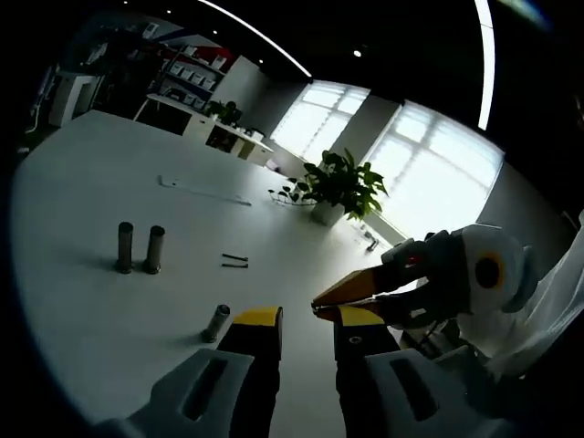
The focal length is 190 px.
From the lens, the spot at (276,264) is about 40 cm away.
The camera is separated from the spot at (222,124) by 262 cm.
In this photo, of the spot at (215,116) and the spot at (427,213), the one closer to the camera is the spot at (427,213).
Looking at the spot at (428,140) and the spot at (175,80), the one further back is the spot at (175,80).
From where the picture was taken, the spot at (297,254) is about 49 cm away.
The straight-line distance between the spot at (276,264) and the spot at (222,124) is 305 cm.
